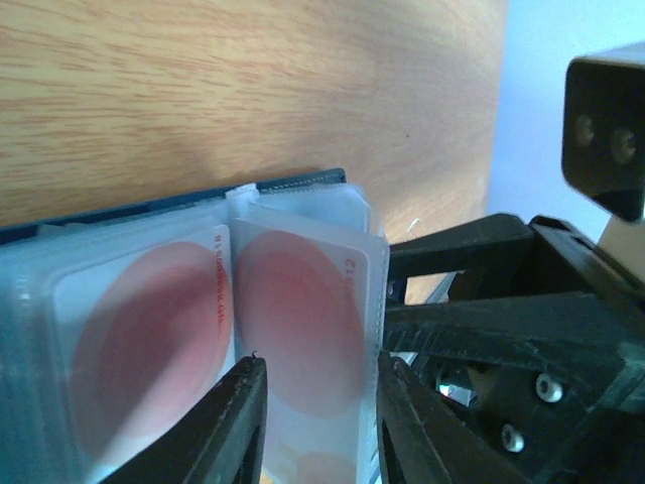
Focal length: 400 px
(1) Judging from the image, how far is the spot at pixel x=584, y=364 from the spot at pixel x=78, y=368? Use inches. Digits only.
Solution: 4.3
(2) Judging from the image, how far is the spot at pixel x=603, y=149 from the spot at pixel x=125, y=356? Use inches. Digits only.
Solution: 5.4
(3) Judging from the image, how far is the spot at pixel x=298, y=431 from the spot at pixel x=627, y=366? Use inches. Digits only.
Solution: 3.4
(4) Need the farther of the spot at pixel x=603, y=149 and the spot at pixel x=627, y=366 from the camera.
Solution: spot at pixel x=603, y=149
(5) What's the depth of the spot at pixel x=584, y=364 in this frame? Use inches. Digits only.
Solution: 3.6
